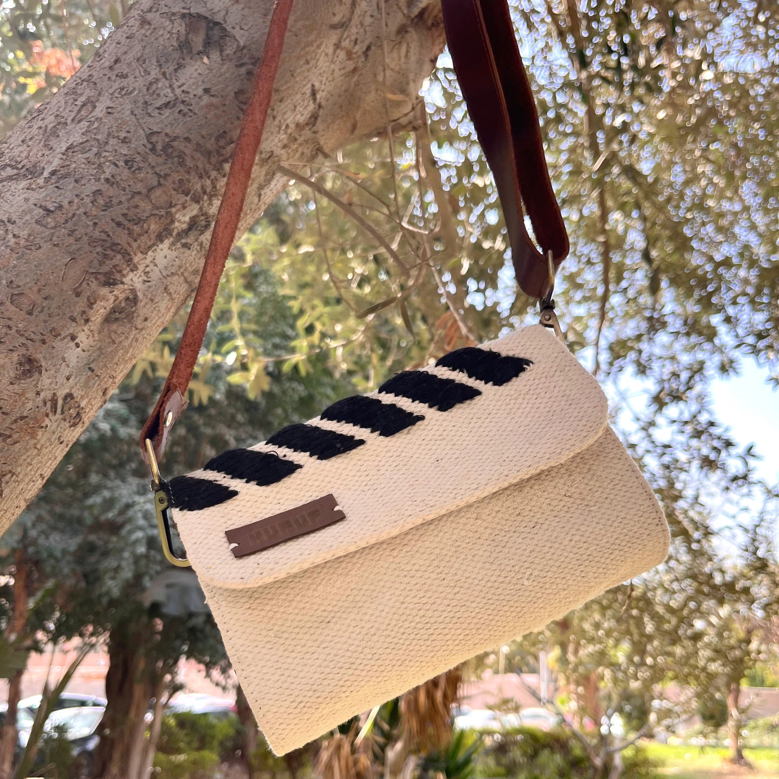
Straight-line distance, the cream woven bag seen at [415, 528] to the leather brand label seen at [284, 527]: three inches.
The gold carabiner clip seen at [163, 510] and the spot at [573, 505] sit about eight inches from each other.
The range from the camera to the bag flap seen at [392, 459] is twenty-two inches.
The direct distance between the spot at [239, 554] and the bag flap seen at [392, 459] works out to four inches.
The camera's distance to the gold carabiner clip seen at [163, 510] comes out to twenty-one inches.
Measured from the camera, the leather brand label seen at [284, 527] is twenty-one inches away.
distance from the spot at [382, 630] to the spot at [229, 129] is roughly eleven inches
